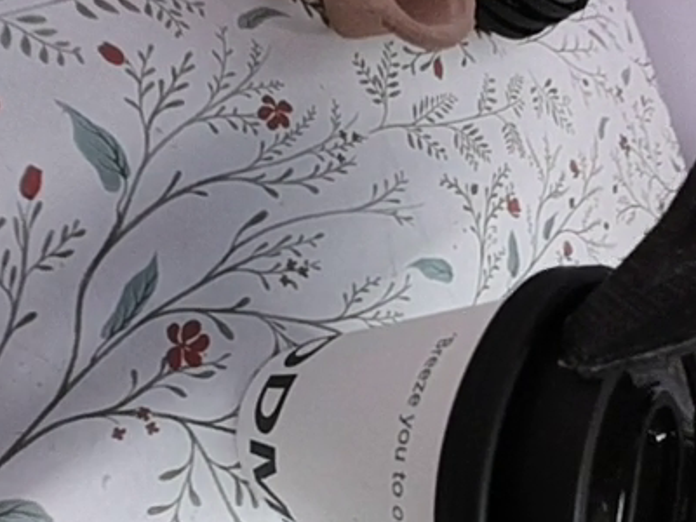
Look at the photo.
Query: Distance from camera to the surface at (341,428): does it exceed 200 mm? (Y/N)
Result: N
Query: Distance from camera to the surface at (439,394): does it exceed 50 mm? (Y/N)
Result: Y
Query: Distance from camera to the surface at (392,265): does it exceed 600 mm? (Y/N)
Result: N
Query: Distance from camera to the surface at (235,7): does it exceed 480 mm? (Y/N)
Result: N
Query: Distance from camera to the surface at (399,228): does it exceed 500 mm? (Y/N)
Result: N
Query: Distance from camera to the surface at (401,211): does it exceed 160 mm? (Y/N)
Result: Y
